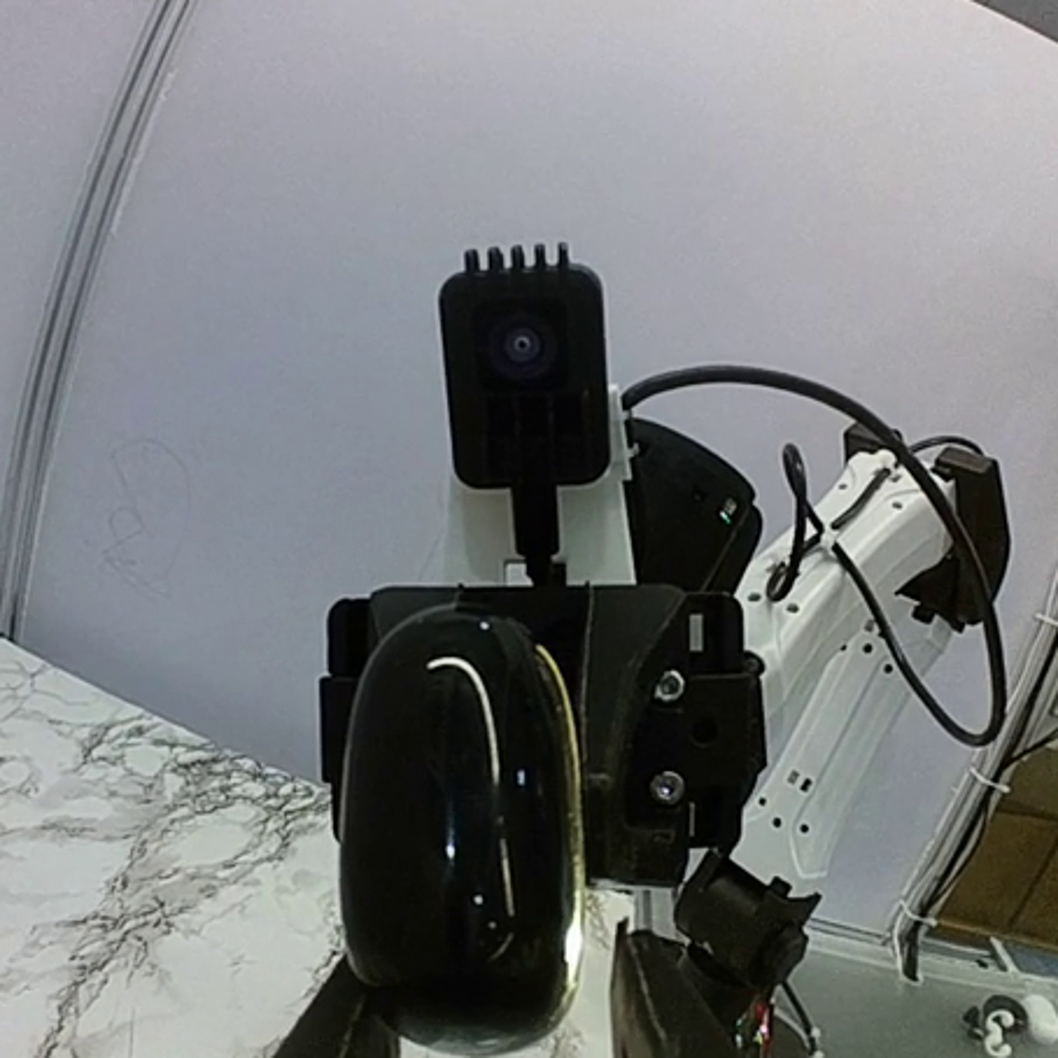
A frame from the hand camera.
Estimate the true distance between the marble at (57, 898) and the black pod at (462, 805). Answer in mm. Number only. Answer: 480
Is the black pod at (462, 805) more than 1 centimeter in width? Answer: Yep
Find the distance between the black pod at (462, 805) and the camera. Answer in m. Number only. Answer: 0.077
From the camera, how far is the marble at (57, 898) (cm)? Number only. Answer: 41.7
